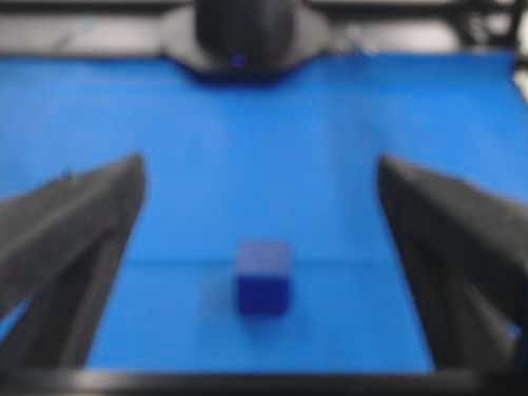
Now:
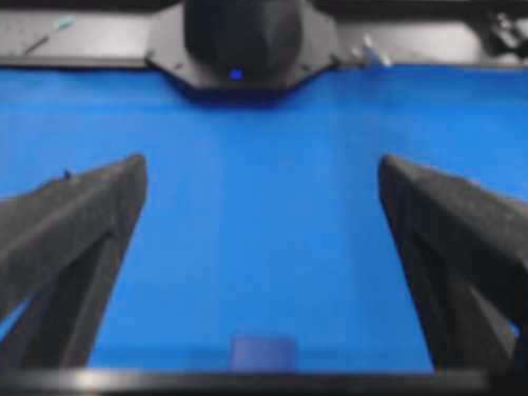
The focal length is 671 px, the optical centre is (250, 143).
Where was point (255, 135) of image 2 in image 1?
[257, 110]
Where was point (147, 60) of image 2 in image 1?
[162, 51]
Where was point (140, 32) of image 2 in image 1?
[156, 29]
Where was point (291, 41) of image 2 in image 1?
[287, 33]
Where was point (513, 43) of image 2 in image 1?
[482, 38]
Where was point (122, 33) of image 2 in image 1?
[138, 32]
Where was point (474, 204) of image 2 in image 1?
on the gripper
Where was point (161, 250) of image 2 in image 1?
[178, 197]
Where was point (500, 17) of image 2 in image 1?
[472, 17]
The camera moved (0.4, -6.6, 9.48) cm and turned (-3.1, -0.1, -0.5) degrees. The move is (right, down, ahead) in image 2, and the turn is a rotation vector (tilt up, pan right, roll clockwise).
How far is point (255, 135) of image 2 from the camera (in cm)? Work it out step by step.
Same point in image 1: (257, 110)
Lens distortion: small
Without the rotation = (257, 110) rotated by (3.1, 0.1, 0.5) degrees = (259, 74)
Parallax in y = 74 − 135 = -61 px
Pixels from centre = 74 − 143 = -69 px
Depth = (focal length × move down − pixels from centre × move ahead) / parallax = (671 × (-6.6) − (-69) × 9.48) / (-61) = (-4428.6 − (-654.12)) / (-61) = -3774.48 / (-61) = 61.9 cm
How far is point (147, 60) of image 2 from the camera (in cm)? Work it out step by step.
Same point in image 1: (162, 51)
Lens distortion: small
Without the rotation = (162, 51) rotated by (3.1, 0.1, 0.5) degrees = (163, 13)
Parallax in y = 13 − 60 = -47 px
Pixels from centre = 13 − 143 = -130 px
Depth = (focal length × move down − pixels from centre × move ahead) / parallax = (671 × (-6.6) − (-130) × 9.48) / (-47) = (-4428.6 − (-1232.4)) / (-47) = -3196.2 / (-47) = 68.0 cm
